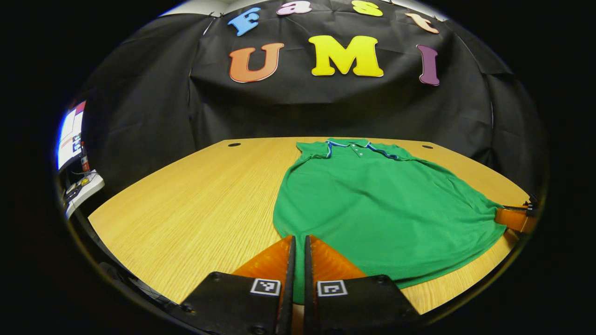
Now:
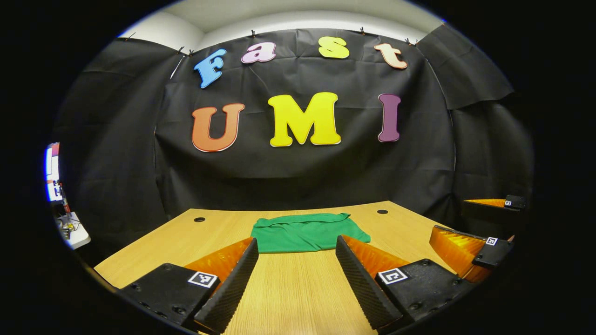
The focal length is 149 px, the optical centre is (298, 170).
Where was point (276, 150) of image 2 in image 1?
[318, 79]
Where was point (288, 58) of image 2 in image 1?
[324, 11]
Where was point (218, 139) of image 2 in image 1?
[257, 70]
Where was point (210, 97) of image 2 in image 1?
[247, 41]
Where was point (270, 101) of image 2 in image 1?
[310, 40]
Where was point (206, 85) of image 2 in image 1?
[243, 33]
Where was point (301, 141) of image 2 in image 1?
[344, 71]
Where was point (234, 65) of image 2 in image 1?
[270, 17]
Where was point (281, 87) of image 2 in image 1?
[320, 30]
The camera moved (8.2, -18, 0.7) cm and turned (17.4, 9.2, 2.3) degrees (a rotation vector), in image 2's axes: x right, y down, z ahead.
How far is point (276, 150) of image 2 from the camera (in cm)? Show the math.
Same point in image 1: (318, 79)
Lens distortion: too large to triangulate
Depth ≈ 66.6 cm
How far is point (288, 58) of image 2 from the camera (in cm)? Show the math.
Same point in image 1: (324, 11)
Lens distortion: too large to triangulate
Depth ≈ 59.6 cm
